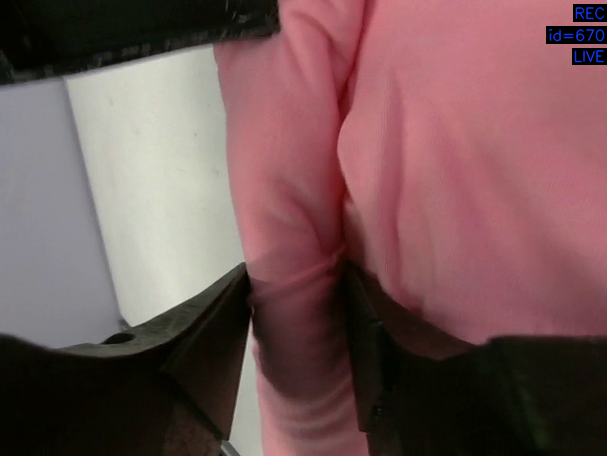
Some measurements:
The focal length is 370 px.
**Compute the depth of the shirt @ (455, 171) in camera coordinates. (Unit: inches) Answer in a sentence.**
That's 3.9 inches.

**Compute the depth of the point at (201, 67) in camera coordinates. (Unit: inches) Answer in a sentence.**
That's 8.1 inches.

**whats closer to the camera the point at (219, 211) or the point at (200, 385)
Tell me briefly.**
The point at (200, 385), by the look of it.

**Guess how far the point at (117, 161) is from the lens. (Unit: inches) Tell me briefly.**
Somewhere near 15.3 inches.

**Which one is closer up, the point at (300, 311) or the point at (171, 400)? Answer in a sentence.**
The closer one is the point at (171, 400).

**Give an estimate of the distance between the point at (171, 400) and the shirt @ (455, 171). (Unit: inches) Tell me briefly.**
roughly 3.3 inches

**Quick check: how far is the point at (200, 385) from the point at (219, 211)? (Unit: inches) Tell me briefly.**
Approximately 6.2 inches.

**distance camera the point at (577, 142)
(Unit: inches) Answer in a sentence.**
It's roughly 3.1 inches from the lens.

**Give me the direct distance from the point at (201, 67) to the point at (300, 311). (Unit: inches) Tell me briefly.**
roughly 6.0 inches

